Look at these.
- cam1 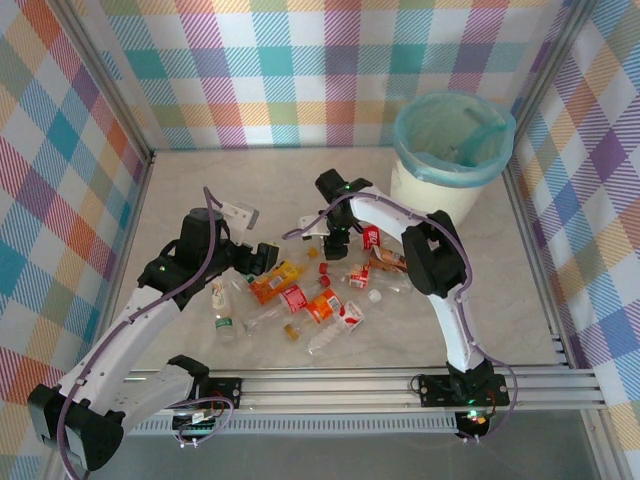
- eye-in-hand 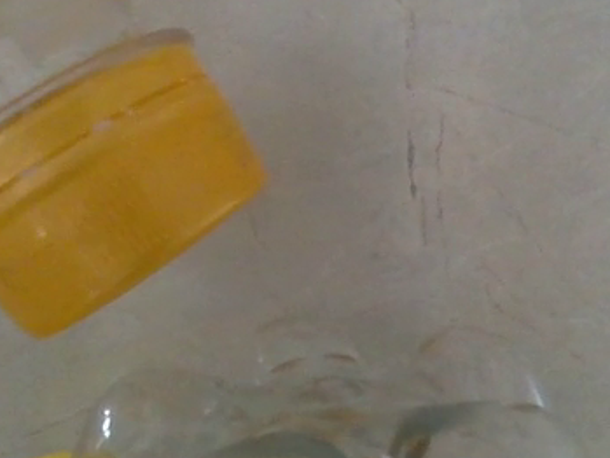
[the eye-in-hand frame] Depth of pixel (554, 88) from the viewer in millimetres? approx. 103 mm
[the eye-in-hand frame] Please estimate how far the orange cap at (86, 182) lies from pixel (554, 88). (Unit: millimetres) approx. 73 mm
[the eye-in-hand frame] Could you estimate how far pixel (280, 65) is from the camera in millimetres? approx. 103 mm
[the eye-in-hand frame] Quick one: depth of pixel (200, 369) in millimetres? approx. 111 mm
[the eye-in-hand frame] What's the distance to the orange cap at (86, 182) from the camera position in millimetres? approx. 64 mm
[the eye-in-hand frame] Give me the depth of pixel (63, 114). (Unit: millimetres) approx. 64 mm
